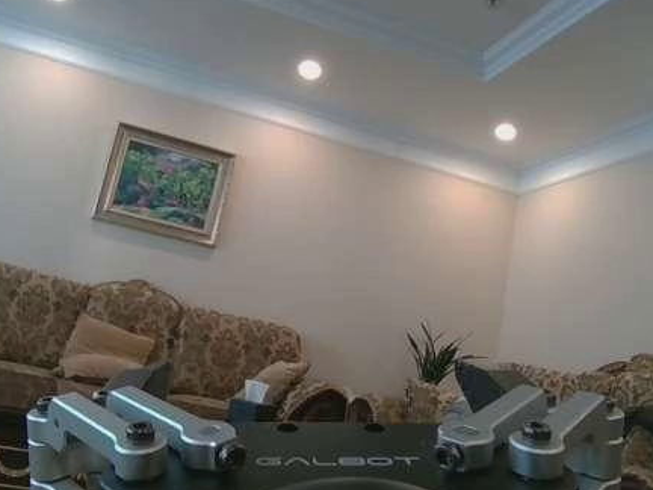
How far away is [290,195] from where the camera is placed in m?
4.12

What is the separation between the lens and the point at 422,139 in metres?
4.49

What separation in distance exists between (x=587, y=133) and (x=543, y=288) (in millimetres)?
1076

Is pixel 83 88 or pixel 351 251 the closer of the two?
pixel 83 88

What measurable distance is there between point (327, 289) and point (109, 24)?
7.293 feet

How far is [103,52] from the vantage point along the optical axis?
3797 mm

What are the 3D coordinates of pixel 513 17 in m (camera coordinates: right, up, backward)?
(0.962, 1.180, -3.100)

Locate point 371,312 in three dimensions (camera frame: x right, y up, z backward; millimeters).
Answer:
(306, -472, -4195)

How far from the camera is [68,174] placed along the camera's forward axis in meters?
3.64

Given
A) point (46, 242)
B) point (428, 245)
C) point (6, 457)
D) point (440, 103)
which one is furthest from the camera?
point (428, 245)

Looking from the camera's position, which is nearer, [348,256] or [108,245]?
[108,245]

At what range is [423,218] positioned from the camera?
444.7 centimetres

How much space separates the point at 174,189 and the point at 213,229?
0.37 m

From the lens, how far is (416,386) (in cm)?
285.1

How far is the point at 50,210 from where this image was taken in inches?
140.53

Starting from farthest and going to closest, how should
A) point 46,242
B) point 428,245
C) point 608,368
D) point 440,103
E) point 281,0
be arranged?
point 428,245 > point 440,103 > point 46,242 > point 281,0 > point 608,368

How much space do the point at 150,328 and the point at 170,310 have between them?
167 mm

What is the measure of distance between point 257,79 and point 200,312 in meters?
1.63

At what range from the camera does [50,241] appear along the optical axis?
3.54 m

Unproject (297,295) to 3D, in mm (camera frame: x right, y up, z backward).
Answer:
(-206, -344, -4029)

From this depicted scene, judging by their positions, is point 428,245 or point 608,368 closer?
point 608,368

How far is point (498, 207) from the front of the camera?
468.8 cm

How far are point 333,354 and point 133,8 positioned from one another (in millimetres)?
2525
